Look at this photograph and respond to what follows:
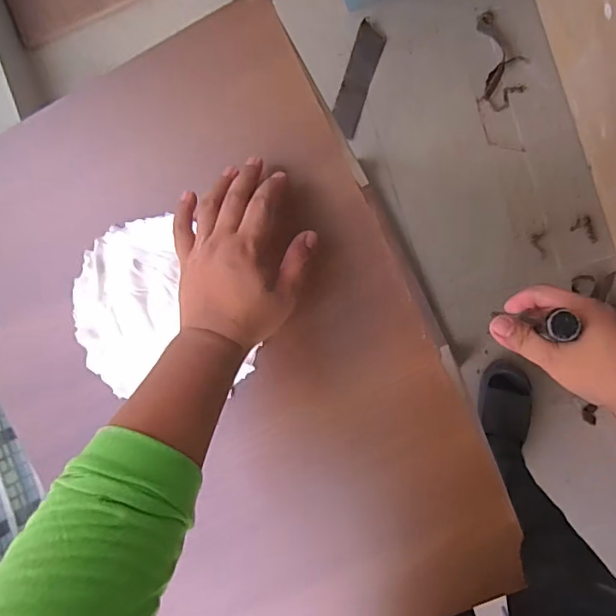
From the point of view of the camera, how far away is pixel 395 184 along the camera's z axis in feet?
3.569

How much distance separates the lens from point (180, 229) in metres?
0.437

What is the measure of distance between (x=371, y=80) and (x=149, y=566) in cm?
104.3

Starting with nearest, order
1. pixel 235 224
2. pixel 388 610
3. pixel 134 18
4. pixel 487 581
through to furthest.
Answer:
pixel 235 224 < pixel 487 581 < pixel 388 610 < pixel 134 18

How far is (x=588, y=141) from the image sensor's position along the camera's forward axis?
95.7 cm

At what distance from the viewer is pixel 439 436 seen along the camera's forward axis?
0.444m

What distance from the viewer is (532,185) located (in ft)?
3.361

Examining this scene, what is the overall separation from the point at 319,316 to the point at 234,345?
0.339ft

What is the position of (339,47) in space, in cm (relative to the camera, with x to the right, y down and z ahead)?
(7.5, -57.2, 109.5)

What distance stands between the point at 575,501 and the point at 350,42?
1111 millimetres

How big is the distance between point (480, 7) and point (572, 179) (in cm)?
41.4

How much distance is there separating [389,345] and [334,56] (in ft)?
2.870

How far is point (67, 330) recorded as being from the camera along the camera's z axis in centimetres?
51.0

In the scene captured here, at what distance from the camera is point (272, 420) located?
1.632ft

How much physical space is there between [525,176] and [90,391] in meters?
0.922

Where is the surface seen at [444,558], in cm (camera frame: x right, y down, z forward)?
(13.3, 24.0, 47.2)

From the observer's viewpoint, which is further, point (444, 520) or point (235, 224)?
point (444, 520)

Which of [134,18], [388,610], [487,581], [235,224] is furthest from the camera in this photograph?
[134,18]

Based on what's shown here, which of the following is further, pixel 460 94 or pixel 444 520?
pixel 460 94

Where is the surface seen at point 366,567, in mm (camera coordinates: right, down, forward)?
(62, 264, 510)

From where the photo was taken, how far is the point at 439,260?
1.082m

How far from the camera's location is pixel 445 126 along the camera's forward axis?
1062 millimetres
